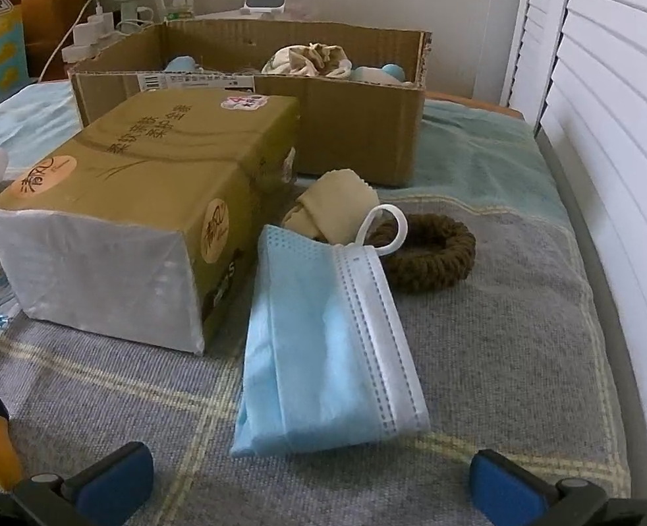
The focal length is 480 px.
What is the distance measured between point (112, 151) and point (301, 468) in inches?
5.67

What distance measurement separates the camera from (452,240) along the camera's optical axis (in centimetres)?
20.5

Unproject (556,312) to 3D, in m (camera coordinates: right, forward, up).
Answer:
(0.105, 0.204, -0.019)

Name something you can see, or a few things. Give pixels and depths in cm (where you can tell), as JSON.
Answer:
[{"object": "beige cloth", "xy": [331, 209], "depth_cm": 21.0}, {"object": "open cardboard box", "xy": [350, 104], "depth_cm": 25.7}, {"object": "brown braided ring", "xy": [429, 256]}, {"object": "tissue pack", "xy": [146, 216], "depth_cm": 15.2}]

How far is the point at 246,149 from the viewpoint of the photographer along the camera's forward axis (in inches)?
7.52

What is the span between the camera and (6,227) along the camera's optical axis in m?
0.161

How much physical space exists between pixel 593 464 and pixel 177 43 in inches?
16.42

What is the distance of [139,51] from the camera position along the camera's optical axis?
35.1 cm

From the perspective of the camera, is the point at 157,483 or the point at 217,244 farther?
the point at 217,244

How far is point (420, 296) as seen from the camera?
20.0 cm

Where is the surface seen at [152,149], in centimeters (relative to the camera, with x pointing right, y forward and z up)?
(-6.8, 18.6, 4.7)

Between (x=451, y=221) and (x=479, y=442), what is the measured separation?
9.9cm

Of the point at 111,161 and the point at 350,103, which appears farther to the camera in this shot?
the point at 350,103

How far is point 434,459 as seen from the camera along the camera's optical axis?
14.6 cm

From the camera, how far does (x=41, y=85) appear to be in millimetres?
495

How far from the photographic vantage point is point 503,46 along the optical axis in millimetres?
838

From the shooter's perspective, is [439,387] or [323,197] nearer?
[439,387]

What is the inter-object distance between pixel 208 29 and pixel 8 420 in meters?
0.340
